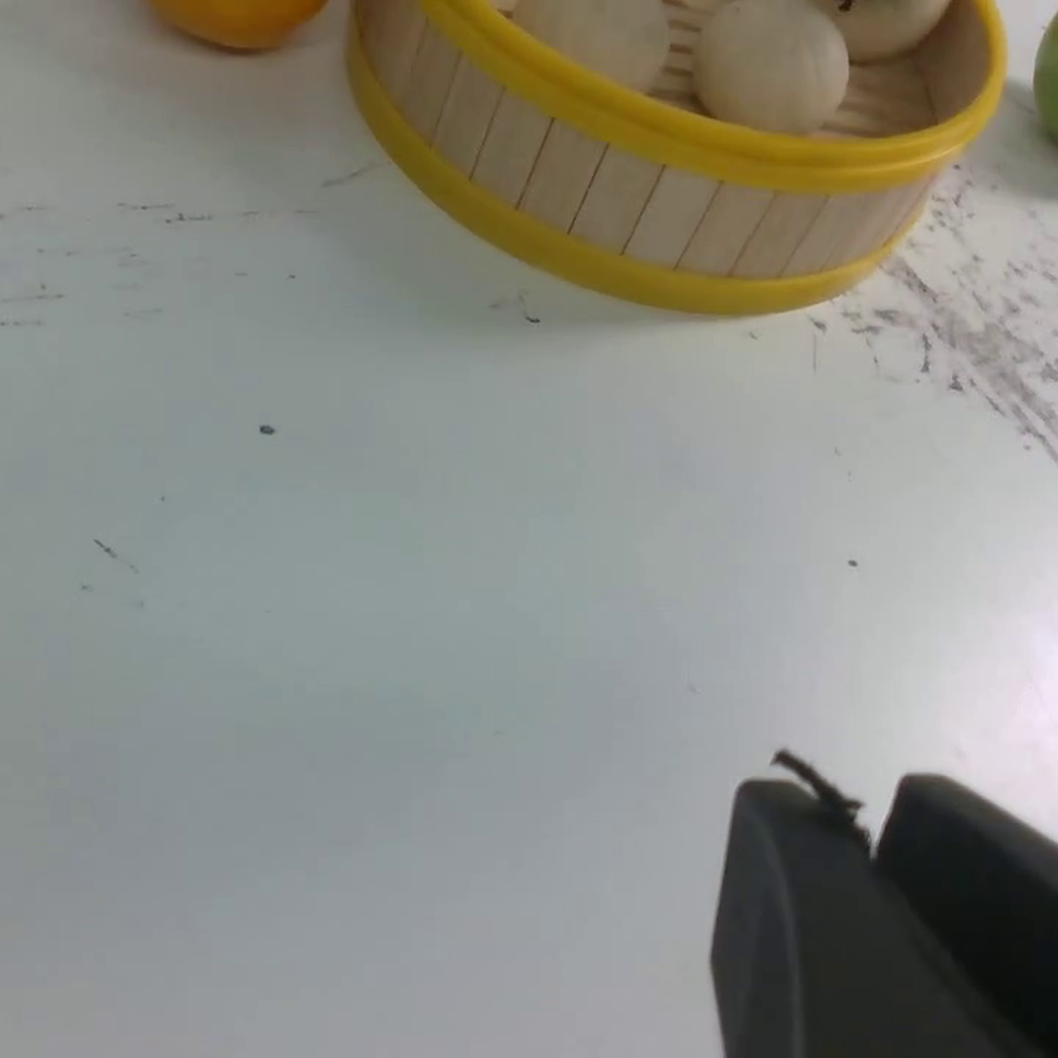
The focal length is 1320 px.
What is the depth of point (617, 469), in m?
0.393
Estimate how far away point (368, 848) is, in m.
0.309
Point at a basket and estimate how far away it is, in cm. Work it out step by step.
Location: (698, 215)
Edges: (391, 157), (957, 157)
Size in pixels = 957 - 391 = 566 px
Real size ≈ 18.0 cm
Distance = focal length · real size / size in pixels = 1320 · 18.0 / 566 = 42.0 cm
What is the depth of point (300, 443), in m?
0.374
